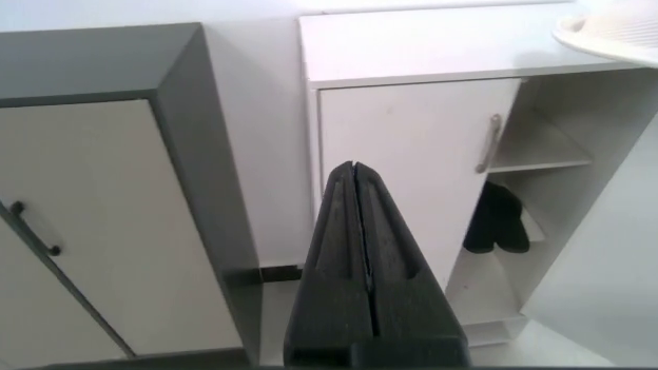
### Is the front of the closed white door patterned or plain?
The front of the white door is plain, with no pattern on it.

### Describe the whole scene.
Two pieces of storage furniture stand against a pale wall, a grey one with light doors on the left and a white one on the right. The white one has an open section with shelves, where a dark item is stored, and a white object sits on its top. A dark gripper reaches into the view from the bottom.

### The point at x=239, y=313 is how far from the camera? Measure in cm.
Approximately 72 centimetres.

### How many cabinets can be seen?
Two cabinets.

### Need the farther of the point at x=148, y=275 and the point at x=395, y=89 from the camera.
The point at x=148, y=275.

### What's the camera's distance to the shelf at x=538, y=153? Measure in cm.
Approximately 63 centimetres.

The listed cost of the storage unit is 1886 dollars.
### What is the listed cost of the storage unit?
The listed cost of the storage unit is 1886 dollars.

